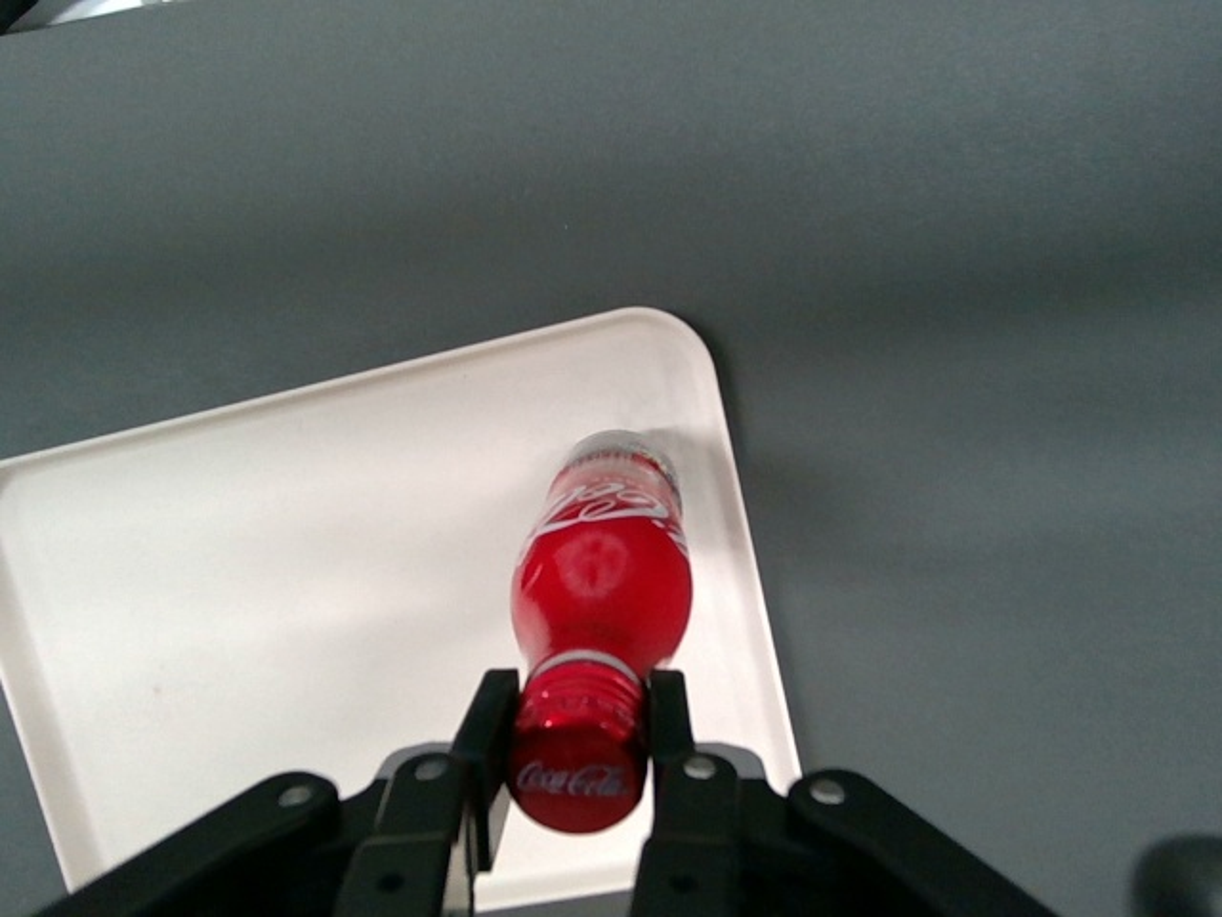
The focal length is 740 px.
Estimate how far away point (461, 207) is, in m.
0.325
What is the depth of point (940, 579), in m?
0.330
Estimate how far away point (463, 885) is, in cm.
10.9
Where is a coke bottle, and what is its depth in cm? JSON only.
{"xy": [600, 574], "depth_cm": 17.8}
